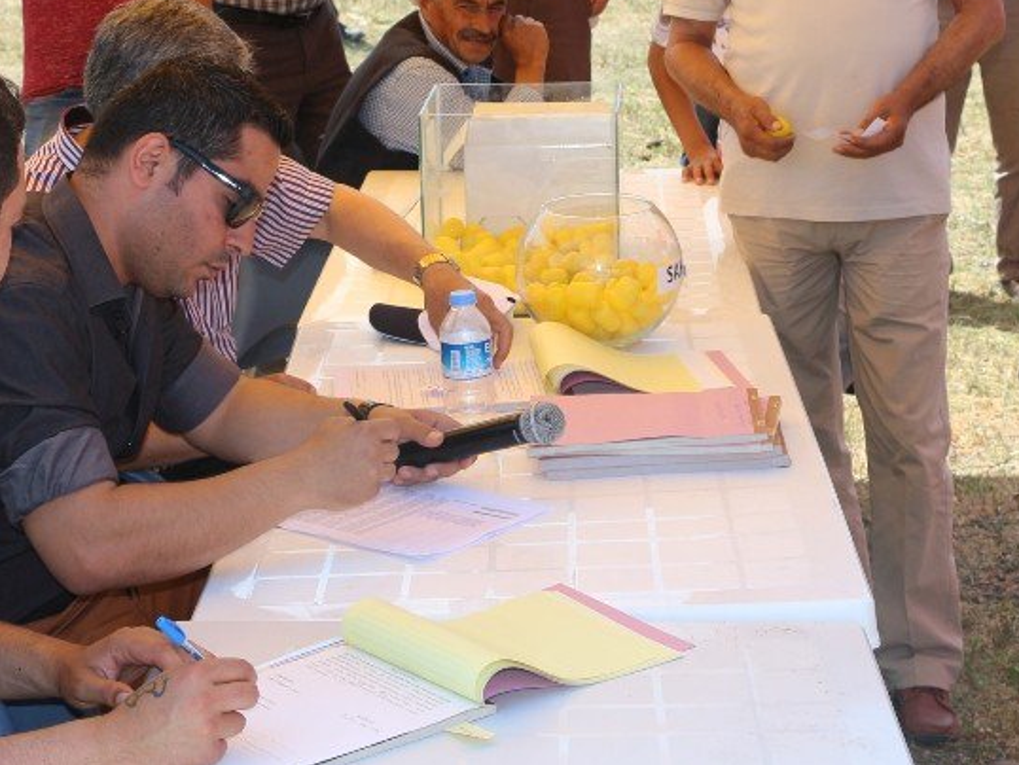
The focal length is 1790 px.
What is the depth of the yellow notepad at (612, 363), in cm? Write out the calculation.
Endpoints: (531, 346), (698, 389)
True size ≈ 25.4 cm
Size in the image = √((698 − 531)² + (389 − 346)²) = 172 px
Distance from the camera = focal length × true size / size in the image = 1790 × 25.4 / 172 = 264.3 cm
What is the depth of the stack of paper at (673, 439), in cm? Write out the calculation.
Endpoints: (529, 451), (784, 436)
True size ≈ 33.3 cm
Size in the image = √((784 − 529)² + (451 − 436)²) = 255 px
Distance from the camera = focal length × true size / size in the image = 1790 × 33.3 / 255 = 233.8 cm
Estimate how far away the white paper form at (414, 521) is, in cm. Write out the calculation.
Endpoints: (283, 528), (547, 508)
True size ≈ 32.3 cm
Size in the image = √((547 − 283)² + (528 − 508)²) = 265 px
Distance from the camera = focal length × true size / size in the image = 1790 × 32.3 / 265 = 218.2 cm
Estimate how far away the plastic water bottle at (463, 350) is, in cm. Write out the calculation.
Endpoints: (461, 289), (472, 414)
True size ≈ 18.1 cm
Size in the image = √((472 − 461)² + (414 − 289)²) = 125 px
Distance from the camera = focal length × true size / size in the image = 1790 × 18.1 / 125 = 259.2 cm
